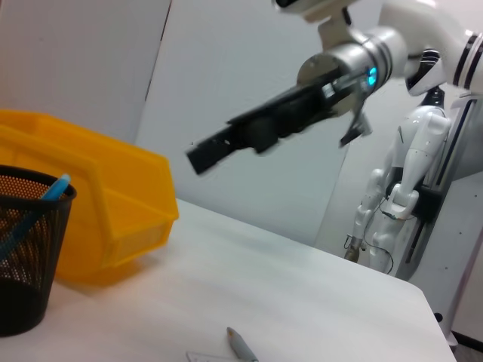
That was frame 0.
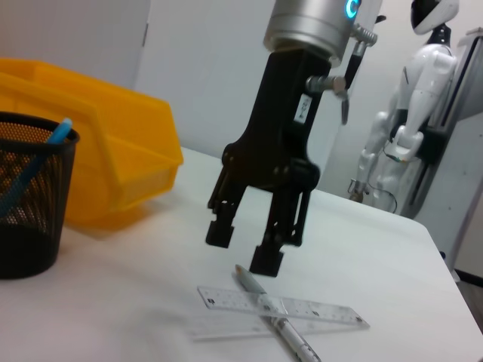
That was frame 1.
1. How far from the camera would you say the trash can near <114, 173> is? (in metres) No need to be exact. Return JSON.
{"answer_m": 0.4}
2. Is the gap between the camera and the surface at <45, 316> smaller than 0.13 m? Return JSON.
{"answer": false}
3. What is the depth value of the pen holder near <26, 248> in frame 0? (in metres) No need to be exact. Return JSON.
{"answer_m": 0.3}
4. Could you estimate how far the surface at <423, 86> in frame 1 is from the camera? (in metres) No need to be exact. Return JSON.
{"answer_m": 1.8}
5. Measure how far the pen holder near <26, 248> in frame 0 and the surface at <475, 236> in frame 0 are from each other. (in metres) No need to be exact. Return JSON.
{"answer_m": 1.9}
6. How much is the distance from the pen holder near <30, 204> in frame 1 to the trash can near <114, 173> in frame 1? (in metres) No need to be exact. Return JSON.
{"answer_m": 0.1}
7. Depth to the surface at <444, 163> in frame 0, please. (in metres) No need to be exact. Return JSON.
{"answer_m": 1.9}
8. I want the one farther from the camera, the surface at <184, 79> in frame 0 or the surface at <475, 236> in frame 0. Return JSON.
{"answer": "surface at <475, 236> in frame 0"}
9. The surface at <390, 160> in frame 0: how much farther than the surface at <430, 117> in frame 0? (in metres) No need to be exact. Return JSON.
{"answer_m": 0.3}
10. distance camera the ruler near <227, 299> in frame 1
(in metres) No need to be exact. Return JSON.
{"answer_m": 0.3}
